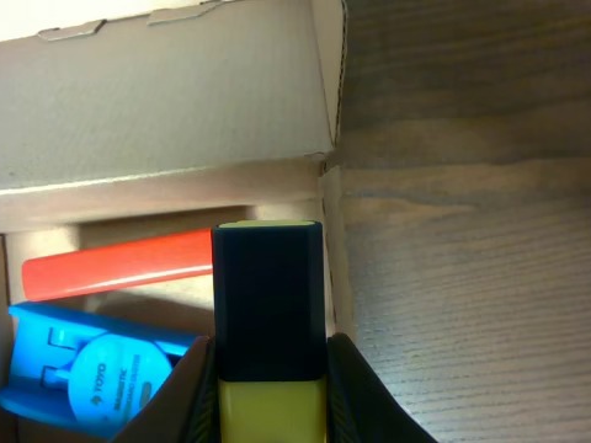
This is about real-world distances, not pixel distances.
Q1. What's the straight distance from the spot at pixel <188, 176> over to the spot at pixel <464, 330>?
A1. ~6 inches.

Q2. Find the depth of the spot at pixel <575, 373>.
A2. ~8 inches.

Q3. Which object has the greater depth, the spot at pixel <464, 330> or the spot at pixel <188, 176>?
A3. The spot at pixel <464, 330>.

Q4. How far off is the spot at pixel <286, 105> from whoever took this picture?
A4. ~5 inches.

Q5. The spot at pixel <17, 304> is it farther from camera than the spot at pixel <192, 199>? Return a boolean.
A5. True

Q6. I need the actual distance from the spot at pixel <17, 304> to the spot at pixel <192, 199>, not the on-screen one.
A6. ~5 inches.

